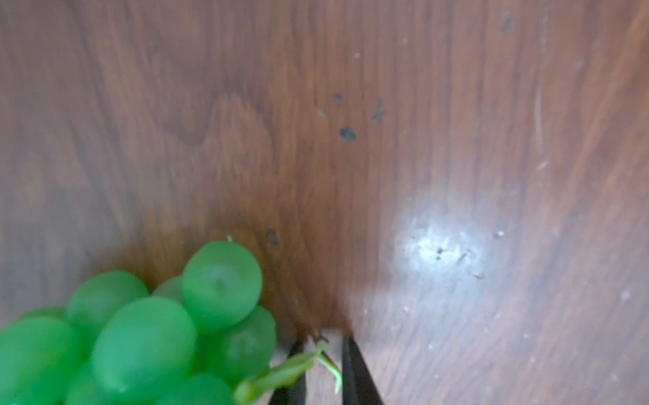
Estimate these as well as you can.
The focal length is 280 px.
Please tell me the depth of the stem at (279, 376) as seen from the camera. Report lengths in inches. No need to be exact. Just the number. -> 3
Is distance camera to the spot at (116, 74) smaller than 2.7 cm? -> No
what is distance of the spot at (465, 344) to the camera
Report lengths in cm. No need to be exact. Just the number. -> 10
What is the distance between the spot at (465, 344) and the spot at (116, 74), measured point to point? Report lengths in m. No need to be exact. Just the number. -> 0.13
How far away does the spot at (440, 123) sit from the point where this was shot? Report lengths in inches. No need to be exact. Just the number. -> 3
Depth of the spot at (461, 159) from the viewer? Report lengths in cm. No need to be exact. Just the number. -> 7
